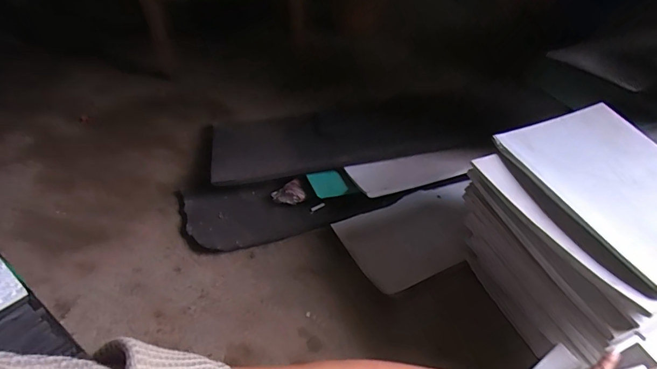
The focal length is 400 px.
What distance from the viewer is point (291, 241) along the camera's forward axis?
28.90 inches

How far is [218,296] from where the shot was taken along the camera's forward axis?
65.7 cm

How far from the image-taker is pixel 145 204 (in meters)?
0.802

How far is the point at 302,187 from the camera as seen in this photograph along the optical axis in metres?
0.776

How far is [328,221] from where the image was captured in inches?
29.56

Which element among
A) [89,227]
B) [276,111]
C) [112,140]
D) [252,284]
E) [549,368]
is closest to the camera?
[549,368]

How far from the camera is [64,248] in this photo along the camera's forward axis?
72.6cm

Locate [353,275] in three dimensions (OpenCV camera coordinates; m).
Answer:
(0.042, 0.155, 0.676)

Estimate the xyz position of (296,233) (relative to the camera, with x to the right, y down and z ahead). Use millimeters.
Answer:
(-60, 91, 743)

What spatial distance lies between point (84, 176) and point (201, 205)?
338 mm

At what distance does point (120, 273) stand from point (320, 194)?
14.83 inches

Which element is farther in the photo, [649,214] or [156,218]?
[156,218]

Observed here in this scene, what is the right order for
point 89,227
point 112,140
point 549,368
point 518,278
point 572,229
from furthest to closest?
point 112,140 → point 89,227 → point 518,278 → point 572,229 → point 549,368

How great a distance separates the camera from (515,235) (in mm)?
572

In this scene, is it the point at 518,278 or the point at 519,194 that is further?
the point at 518,278

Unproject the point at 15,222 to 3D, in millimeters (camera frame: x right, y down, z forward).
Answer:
(-613, 75, 780)

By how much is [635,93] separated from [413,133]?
19.90 inches

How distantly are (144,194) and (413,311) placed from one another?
1.888 ft

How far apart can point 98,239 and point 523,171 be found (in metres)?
0.726

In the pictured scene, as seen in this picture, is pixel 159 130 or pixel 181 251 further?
pixel 159 130

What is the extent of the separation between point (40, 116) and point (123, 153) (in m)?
0.353

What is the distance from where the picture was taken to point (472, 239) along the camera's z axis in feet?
2.198

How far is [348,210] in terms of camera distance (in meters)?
0.756
